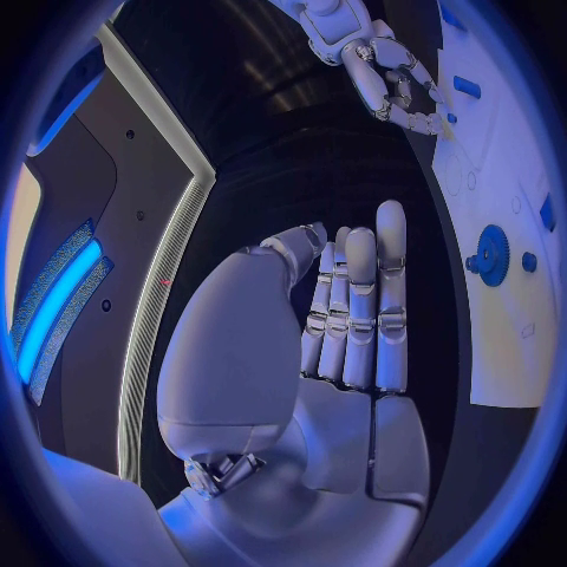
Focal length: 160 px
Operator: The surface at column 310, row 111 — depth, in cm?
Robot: 102.4 cm
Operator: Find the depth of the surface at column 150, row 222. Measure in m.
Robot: 1.047 m
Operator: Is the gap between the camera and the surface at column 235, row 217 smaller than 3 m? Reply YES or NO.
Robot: YES
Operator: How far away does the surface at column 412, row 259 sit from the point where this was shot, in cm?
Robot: 55.6 cm
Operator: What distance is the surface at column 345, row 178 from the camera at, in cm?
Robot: 81.0 cm
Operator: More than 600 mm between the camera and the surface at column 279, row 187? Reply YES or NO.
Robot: YES
